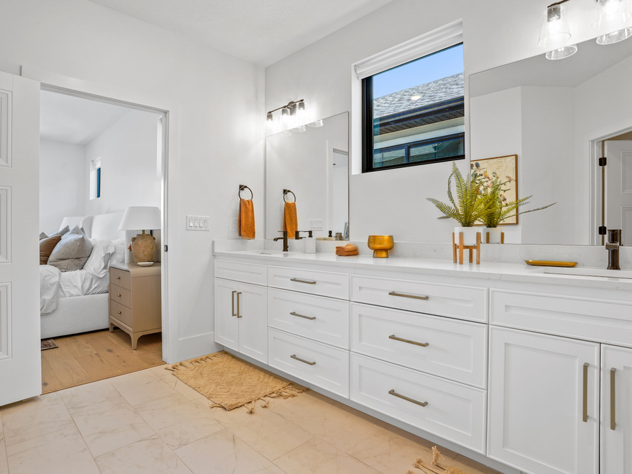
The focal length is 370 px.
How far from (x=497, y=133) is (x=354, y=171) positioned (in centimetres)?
98

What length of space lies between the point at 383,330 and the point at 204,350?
5.66ft

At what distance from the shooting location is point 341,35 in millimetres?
2719

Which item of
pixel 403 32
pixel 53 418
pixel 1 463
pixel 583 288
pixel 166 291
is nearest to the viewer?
pixel 583 288

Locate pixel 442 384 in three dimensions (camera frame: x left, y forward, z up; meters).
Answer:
(-0.53, 1.57, -0.62)

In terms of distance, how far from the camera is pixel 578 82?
1.70m

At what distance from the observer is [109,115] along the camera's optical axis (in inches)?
193

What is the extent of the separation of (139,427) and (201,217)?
1.53 meters

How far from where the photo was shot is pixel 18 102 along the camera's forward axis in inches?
80.5

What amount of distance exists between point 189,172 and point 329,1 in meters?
1.54

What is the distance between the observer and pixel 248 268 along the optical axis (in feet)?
8.50

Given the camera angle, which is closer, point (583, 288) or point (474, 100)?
point (583, 288)

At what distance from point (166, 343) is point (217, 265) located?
684 mm

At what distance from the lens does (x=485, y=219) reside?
1.94 metres

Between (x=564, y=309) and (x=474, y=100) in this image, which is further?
(x=474, y=100)

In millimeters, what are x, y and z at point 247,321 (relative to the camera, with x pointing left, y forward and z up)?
(482, 2593, -593)

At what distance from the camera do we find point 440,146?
2217 millimetres

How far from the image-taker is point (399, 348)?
1712 mm

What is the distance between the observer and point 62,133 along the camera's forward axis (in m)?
5.77

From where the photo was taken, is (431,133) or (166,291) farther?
(166,291)

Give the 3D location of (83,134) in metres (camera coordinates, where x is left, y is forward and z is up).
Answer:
(3.68, 5.83, 1.61)

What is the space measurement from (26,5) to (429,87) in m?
2.42

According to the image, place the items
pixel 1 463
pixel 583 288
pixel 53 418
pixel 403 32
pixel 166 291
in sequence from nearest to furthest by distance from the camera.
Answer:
pixel 583 288, pixel 1 463, pixel 53 418, pixel 403 32, pixel 166 291
